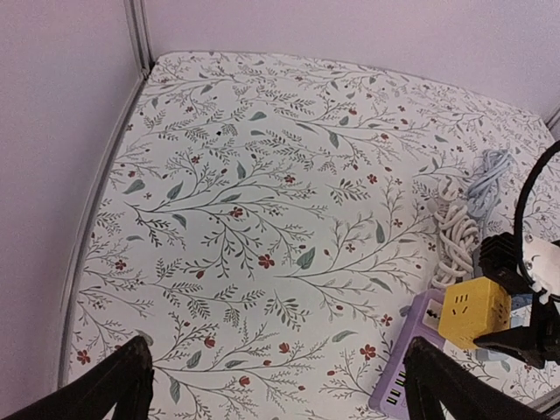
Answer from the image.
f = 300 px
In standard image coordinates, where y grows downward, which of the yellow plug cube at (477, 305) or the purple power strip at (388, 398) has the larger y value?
the purple power strip
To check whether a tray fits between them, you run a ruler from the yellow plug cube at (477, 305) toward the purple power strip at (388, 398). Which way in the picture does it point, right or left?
left
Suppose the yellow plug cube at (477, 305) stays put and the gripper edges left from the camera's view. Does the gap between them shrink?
no
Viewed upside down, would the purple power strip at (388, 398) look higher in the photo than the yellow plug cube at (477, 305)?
yes
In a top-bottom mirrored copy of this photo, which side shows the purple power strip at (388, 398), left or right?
right
